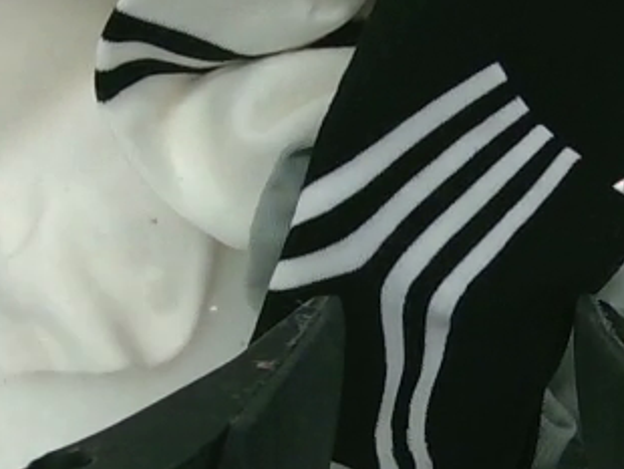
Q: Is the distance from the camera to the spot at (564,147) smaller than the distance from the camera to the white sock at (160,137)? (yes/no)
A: Yes.
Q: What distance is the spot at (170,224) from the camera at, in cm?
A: 19
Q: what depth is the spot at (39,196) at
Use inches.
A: 8
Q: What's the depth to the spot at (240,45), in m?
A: 0.16
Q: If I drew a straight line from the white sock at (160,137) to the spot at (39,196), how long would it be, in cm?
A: 4
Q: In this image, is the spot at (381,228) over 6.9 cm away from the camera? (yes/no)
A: Yes.
